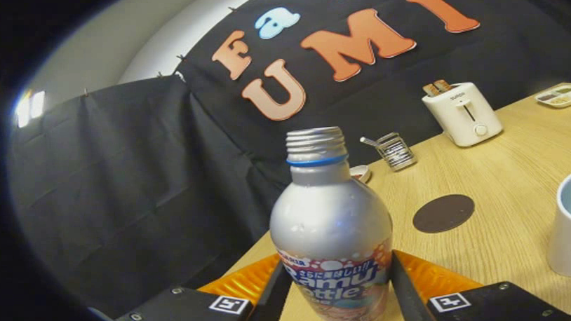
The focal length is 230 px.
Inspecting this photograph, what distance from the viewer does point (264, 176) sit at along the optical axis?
147.7 centimetres

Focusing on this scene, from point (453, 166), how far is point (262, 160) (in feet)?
3.729

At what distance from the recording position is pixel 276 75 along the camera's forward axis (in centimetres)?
107.3

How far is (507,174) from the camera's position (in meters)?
0.240

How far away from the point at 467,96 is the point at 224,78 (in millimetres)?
1225

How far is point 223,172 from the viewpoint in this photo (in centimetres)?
133.1

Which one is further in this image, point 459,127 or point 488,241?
point 459,127

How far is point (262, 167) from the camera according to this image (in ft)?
4.766

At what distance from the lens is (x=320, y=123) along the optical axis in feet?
3.552

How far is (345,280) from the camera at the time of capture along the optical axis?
98 mm

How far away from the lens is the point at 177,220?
3.431 ft

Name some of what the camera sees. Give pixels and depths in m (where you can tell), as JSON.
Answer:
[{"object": "toaster", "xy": [461, 113], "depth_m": 0.411}, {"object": "small tray", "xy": [562, 96]}, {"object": "aluminium bottle", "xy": [331, 228], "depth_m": 0.095}, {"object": "dark round coaster", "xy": [443, 212]}, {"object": "wire rack", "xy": [395, 151]}, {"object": "wooden table", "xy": [509, 151], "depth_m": 0.282}]

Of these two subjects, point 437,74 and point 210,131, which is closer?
point 437,74

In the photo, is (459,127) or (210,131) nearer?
(459,127)

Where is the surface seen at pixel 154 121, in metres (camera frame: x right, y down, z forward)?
(-0.769, -0.263, 1.161)

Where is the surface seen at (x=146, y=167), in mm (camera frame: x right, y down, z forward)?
(-736, 28, 1043)

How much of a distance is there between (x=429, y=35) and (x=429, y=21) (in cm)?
7.2

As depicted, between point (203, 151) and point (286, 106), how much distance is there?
0.581m
